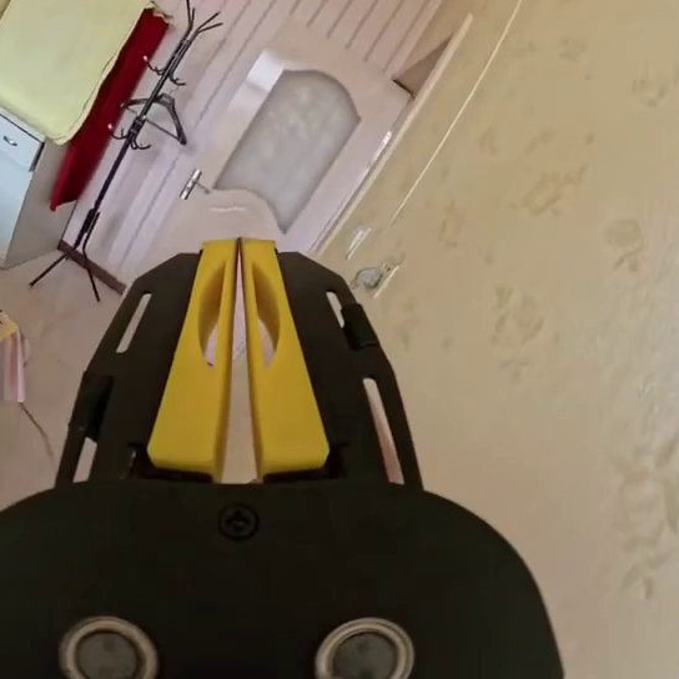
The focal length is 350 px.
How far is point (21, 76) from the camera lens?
1089 millimetres

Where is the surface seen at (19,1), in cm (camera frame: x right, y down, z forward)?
(-195.7, -211.7, 84.7)

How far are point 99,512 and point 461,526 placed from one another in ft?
0.193

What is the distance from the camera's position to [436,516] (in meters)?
0.059

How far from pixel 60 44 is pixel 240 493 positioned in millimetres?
2524

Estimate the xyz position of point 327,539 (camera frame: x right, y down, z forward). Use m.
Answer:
(0.000, 0.032, 0.053)

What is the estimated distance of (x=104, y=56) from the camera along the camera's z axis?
1.203 m

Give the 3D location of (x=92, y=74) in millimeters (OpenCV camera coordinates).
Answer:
(-1324, -1453, 1228)

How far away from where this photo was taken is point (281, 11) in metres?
1.585

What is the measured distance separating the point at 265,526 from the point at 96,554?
0.086ft

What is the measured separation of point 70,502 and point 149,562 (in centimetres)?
1.6

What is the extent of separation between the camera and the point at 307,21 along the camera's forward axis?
164.7 centimetres

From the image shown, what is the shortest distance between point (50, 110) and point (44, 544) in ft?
7.812

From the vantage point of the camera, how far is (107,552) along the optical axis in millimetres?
42

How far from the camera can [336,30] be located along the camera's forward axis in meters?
1.702

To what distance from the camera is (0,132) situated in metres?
1.134

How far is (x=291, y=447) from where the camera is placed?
6.9cm
